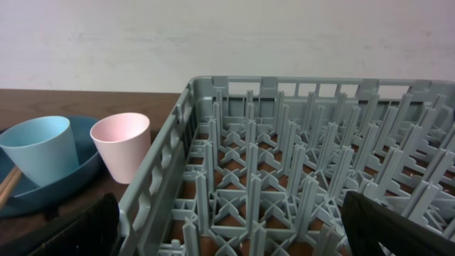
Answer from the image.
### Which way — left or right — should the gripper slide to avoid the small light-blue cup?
right

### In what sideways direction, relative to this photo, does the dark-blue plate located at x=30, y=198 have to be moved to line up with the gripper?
right

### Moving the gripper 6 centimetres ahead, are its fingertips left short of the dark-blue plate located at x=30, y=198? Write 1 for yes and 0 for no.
1

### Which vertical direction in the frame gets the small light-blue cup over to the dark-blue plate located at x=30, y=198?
down

